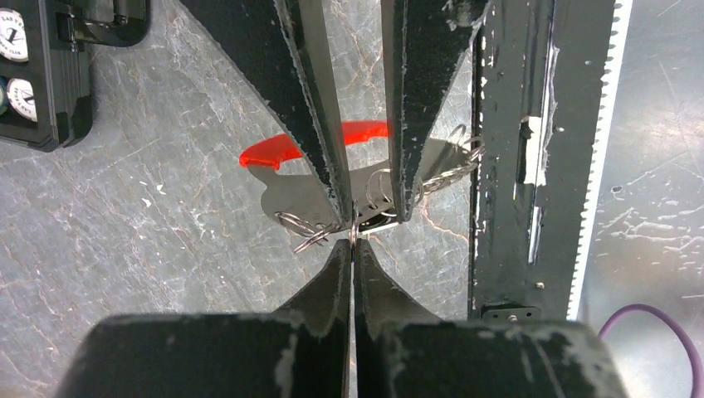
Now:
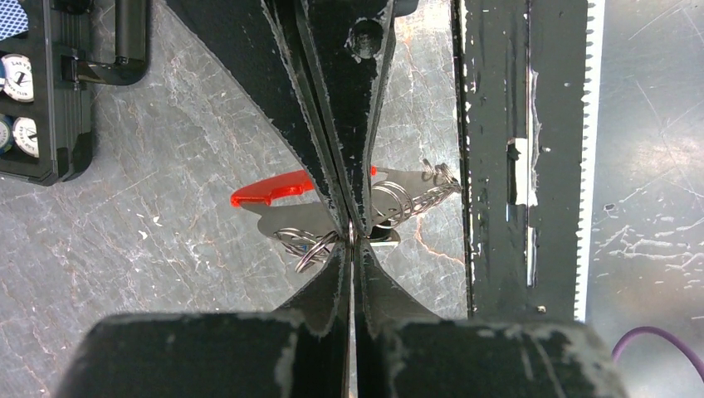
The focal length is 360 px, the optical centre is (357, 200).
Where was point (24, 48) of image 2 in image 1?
[15, 2]
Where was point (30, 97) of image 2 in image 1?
[24, 56]
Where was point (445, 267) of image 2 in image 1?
[449, 242]
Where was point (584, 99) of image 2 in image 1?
[604, 78]
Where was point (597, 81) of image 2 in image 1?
[619, 60]
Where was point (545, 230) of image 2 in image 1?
[551, 210]
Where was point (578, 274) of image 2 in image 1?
[578, 253]
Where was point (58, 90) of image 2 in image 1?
[54, 51]
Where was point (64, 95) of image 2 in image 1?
[61, 56]
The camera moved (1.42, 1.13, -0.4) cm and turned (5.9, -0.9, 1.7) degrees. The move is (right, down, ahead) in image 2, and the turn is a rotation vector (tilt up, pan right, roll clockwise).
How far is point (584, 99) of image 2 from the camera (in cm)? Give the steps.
Same point in image 1: (604, 78)
Lens distortion: small
Corrected for the turn = (604, 78) rotated by (-5.9, 0.9, -1.7) degrees = (602, 110)
Parallax in x = 602 − 584 = 18 px
Pixels from centre = 602 − 357 = 245 px
Depth = (focal length × move right − pixels from centre × move ahead) / parallax = (360 × 1.42 − 245 × (-0.4)) / 18 = (511.2 − (-98)) / 18 = 609.2 / 18 = 33.8 cm
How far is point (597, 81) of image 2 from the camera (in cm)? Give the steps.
Same point in image 1: (619, 60)
Lens distortion: small
Corrected for the turn = (619, 60) rotated by (-5.9, 0.9, -1.7) degrees = (615, 92)
Parallax in x = 615 − 597 = 18 px
Pixels from centre = 615 − 357 = 258 px
Depth = (focal length × move right − pixels from centre × move ahead) / parallax = (360 × 1.42 − 258 × (-0.4)) / 18 = (511.2 − (-103.2)) / 18 = 614.4 / 18 = 34.1 cm
